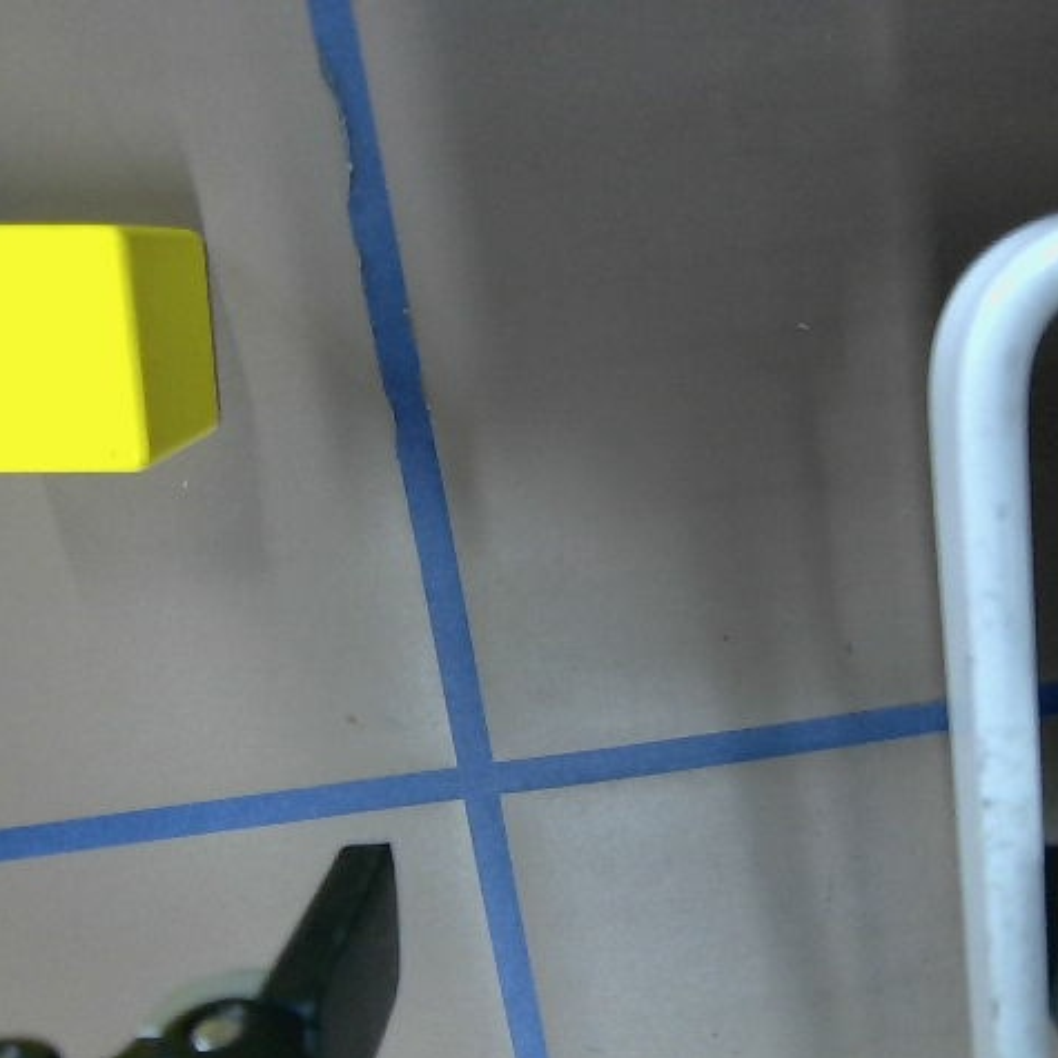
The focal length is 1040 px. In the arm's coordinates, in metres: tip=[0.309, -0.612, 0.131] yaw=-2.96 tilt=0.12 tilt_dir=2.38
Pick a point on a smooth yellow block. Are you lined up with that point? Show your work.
Smooth yellow block: at (52, 346)
Going straight down, the gripper lands at: (637, 538)
Gap right in the picture ≈ -0.118 m
Gap up in the picture ≈ 0.060 m
Picture right, in the arm's axes = (cos(yaw), sin(yaw)) = (cos(-2.96), sin(-2.96)) = (-0.984, -0.181)
Picture up, in the arm's axes = (-sin(yaw), cos(yaw)) = (0.181, -0.984)
Move = gap right × picture right + gap up × picture up = -0.118 × (-0.984, -0.181) + 0.060 × (0.181, -0.984) = (0.127, -0.038) m
Target = tip + move = (0.309, -0.612) + (0.127, -0.038) = (0.436, -0.650) m
Distance to move = √(0.127² + (-0.038)²) = 0.133 m
Lined up (within 0.02 m)? 0.133 ≥ 0.02, so no
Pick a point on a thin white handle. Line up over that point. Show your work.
Thin white handle: at (990, 671)
Going straight down, the gripper lands at: (637, 538)
Gap right in the picture ≈ 0.037 m
Gap up in the picture ≈ 0.027 m (measured in the arm's xy plane; from this camera angle, the point appears below the landing spot)
Picture right, in the arm's axes = (cos(yaw), sin(yaw)) = (cos(-2.96), sin(-2.96)) = (-0.984, -0.181)
Picture up, in the arm's axes = (-sin(yaw), cos(yaw)) = (0.181, -0.984)
Move = gap right × picture right + gap up × picture up = 0.037 × (-0.984, -0.181) + 0.027 × (0.181, -0.984) = (-0.032, -0.033) m
Target = tip + move = (0.309, -0.612) + (-0.032, -0.033) = (0.277, -0.645) m
Distance to move = √((-0.032)² + (-0.033)²) = 0.046 m
Lined up before moving (within 0.02 m)? 0.046 ≥ 0.02, so no
